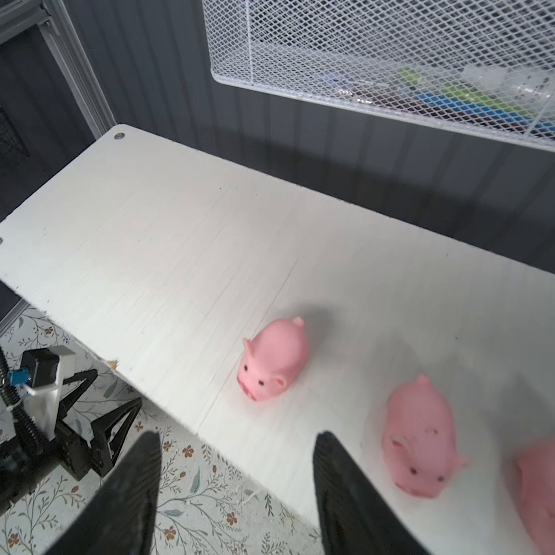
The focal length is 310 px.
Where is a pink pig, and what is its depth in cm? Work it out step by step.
Pixel: (276, 353)
Edge pixels: (238, 380), (307, 338)
Size in pixels = sqrt((307 - 238)**2 + (380 - 338)**2) = 81 px
Physical size ~ 4.5 cm
Depth = focal length * physical size / size in pixels = 310 * 4.5 / 81 = 17.2 cm
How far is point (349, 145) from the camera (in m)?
0.501
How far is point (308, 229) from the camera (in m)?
0.248
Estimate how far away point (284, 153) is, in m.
0.578
